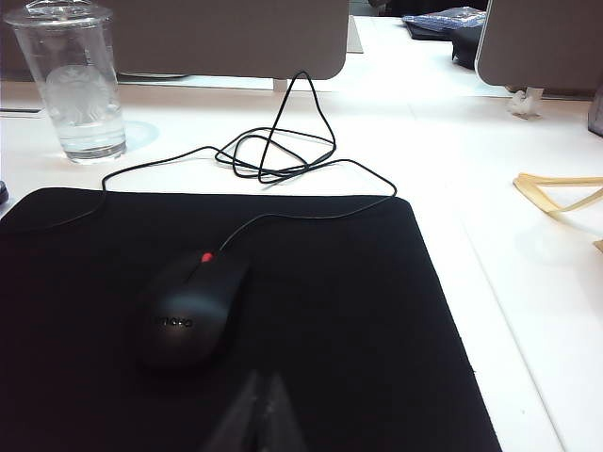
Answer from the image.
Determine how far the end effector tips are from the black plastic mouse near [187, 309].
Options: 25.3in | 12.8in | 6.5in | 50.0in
6.5in
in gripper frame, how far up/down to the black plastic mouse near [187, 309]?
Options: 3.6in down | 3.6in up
3.6in down
